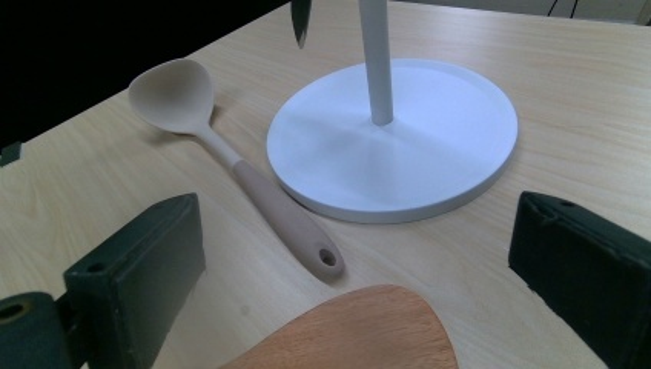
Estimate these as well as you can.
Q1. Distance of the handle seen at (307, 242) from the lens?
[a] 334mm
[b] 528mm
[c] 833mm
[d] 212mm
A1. [d] 212mm

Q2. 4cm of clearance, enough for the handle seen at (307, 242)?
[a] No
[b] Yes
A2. [b] Yes

